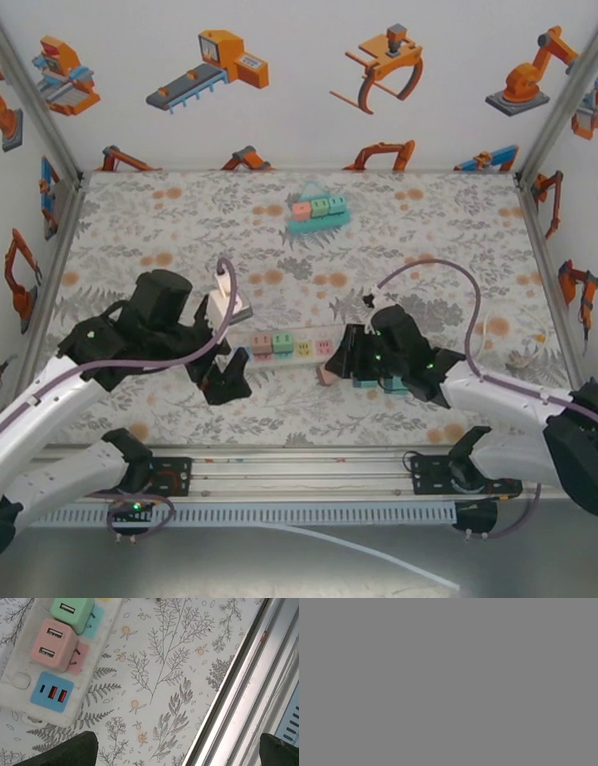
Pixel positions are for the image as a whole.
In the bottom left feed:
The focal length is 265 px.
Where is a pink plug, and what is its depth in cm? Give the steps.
Position in the image: (54, 645)
Edge pixels: (46, 666), (64, 623)
Span in pixels = √((64 − 46)² + (666 − 623)²) = 47 px
True span ≈ 4.0 cm
Distance from the camera = focal length × true span / span in pixels = 265 × 4.0 / 47 = 22.6 cm
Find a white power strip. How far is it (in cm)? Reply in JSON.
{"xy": [41, 683], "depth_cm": 26.6}
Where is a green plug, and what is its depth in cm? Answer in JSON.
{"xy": [73, 603], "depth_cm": 22.9}
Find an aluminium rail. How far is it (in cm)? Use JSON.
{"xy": [252, 711], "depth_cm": 36.1}
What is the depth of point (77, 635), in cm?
25.5
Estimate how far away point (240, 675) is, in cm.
35.4
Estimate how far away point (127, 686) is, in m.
0.318
